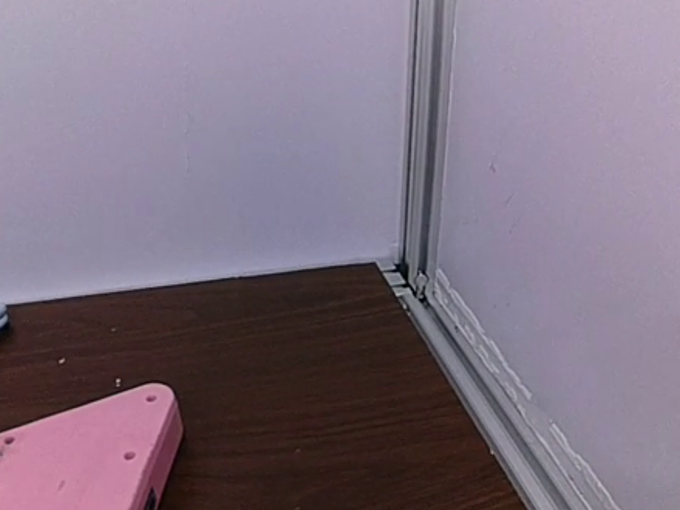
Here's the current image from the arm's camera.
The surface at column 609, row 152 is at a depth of 9.6 inches.
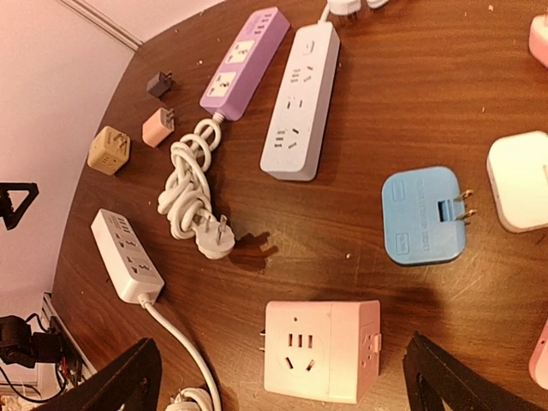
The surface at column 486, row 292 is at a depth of 6.0 inches.
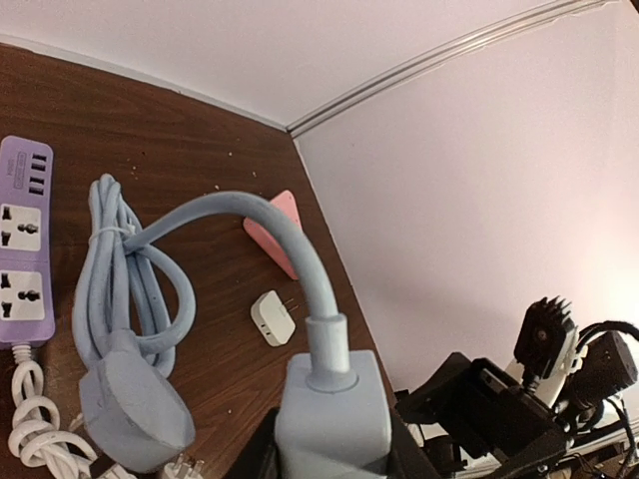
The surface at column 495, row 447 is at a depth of 7.9 inches.
